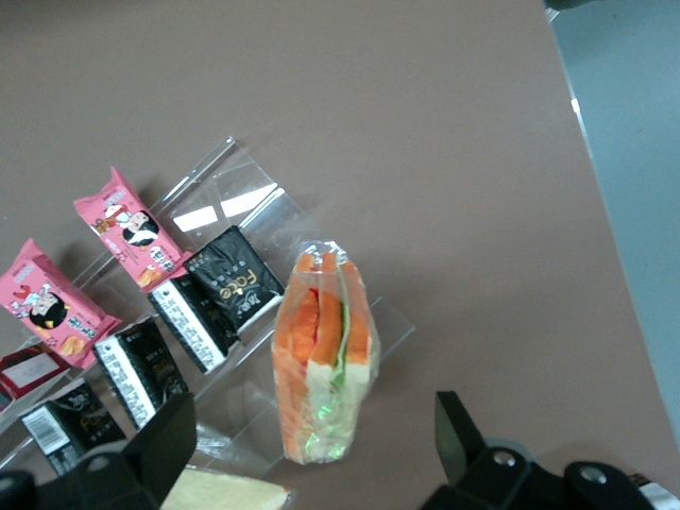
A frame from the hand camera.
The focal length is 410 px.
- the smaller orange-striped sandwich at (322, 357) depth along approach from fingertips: 4.5 centimetres
